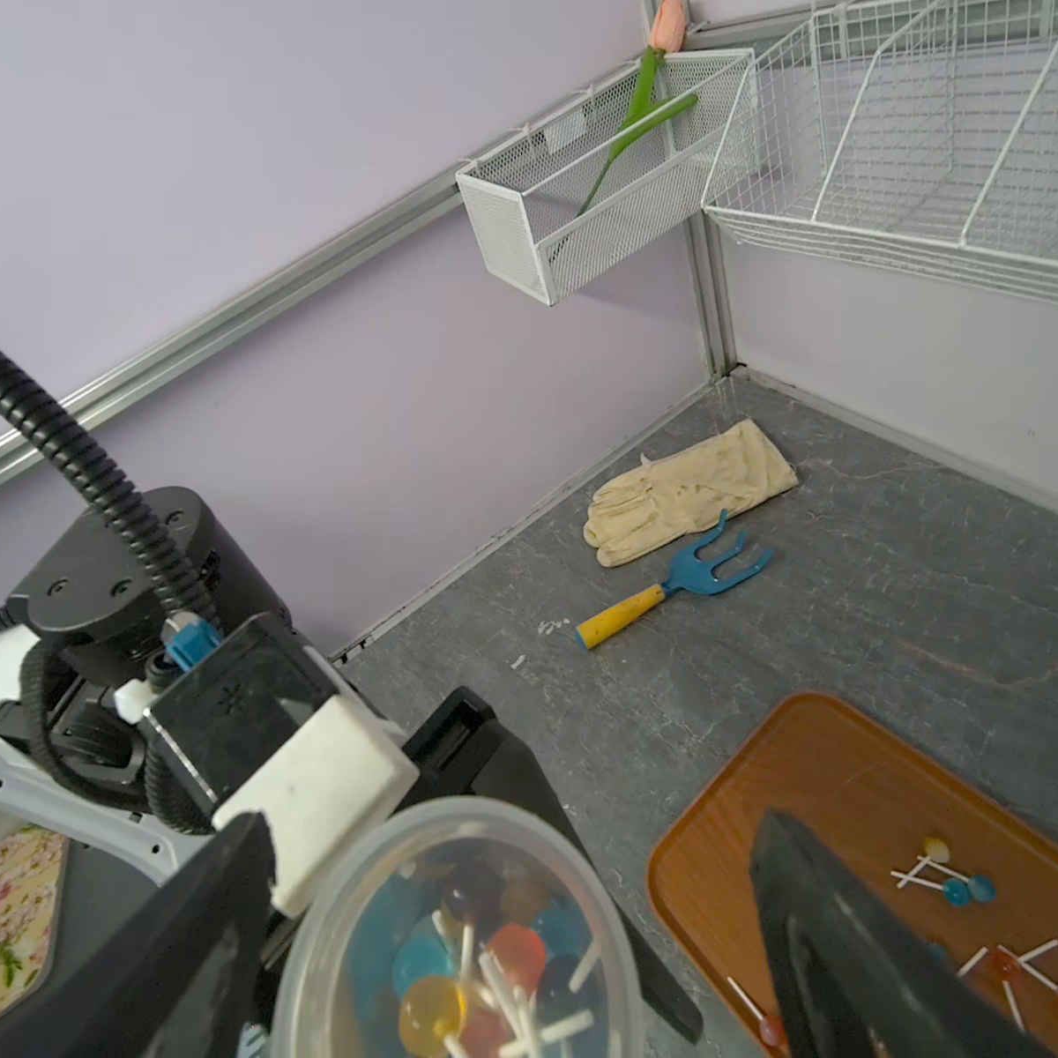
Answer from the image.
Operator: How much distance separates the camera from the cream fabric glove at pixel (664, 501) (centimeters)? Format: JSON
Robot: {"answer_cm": 72.2}
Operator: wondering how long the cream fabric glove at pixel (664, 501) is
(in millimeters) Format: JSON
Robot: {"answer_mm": 245}
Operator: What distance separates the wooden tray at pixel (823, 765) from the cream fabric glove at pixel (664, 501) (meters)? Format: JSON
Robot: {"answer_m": 0.326}
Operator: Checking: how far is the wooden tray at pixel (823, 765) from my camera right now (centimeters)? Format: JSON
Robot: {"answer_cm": 47.4}
